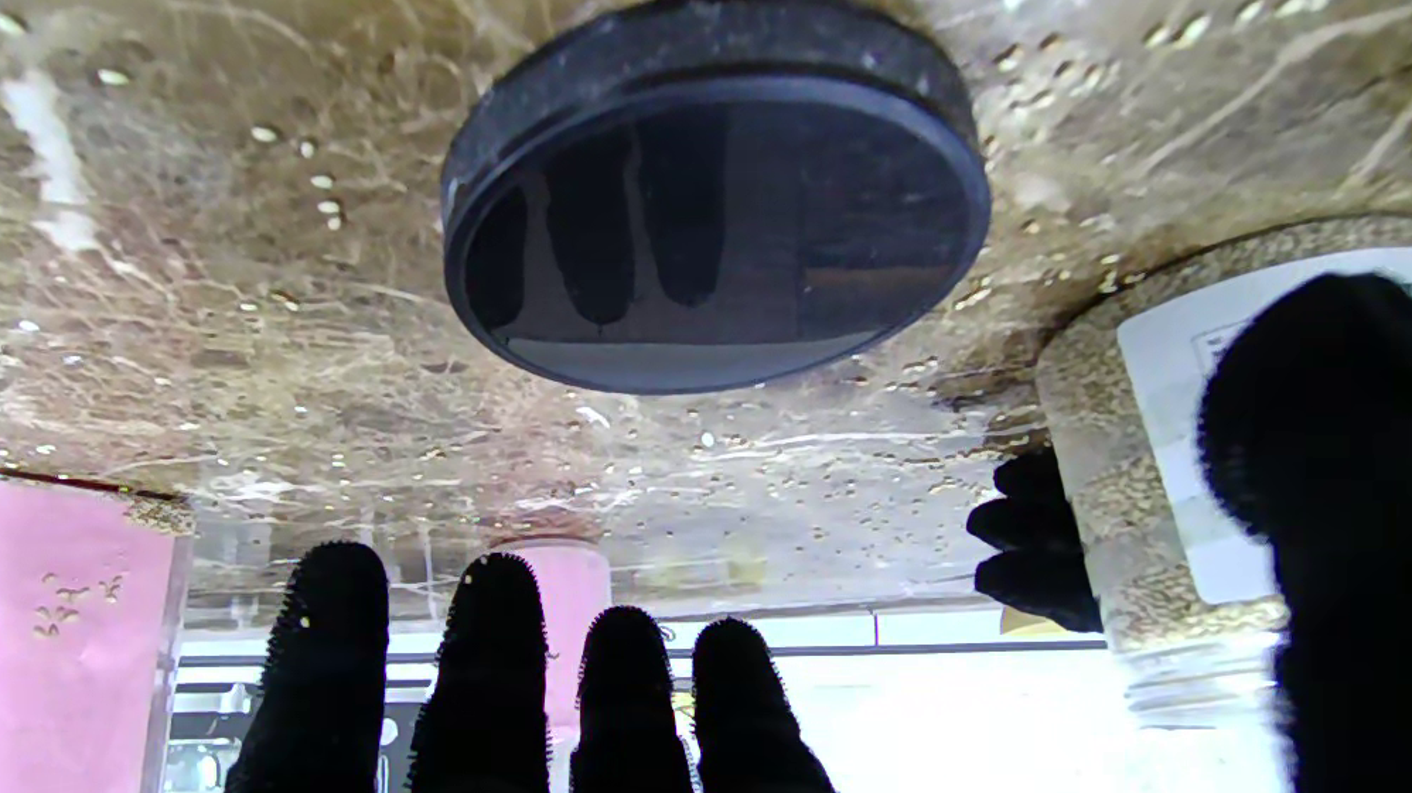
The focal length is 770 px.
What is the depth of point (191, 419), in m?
0.193
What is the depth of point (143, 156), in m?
0.112
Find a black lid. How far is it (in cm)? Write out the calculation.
Location: (719, 205)
Opposite edges: (446, 244), (976, 136)
Size in pixels = √((976 − 446)² + (244 − 136)²) = 541 px
Real size ≈ 7.6 cm
Distance from the camera = focal length × real size / size in pixels = 770 × 7.6 / 541 = 10.8 cm
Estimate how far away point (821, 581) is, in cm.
47.7
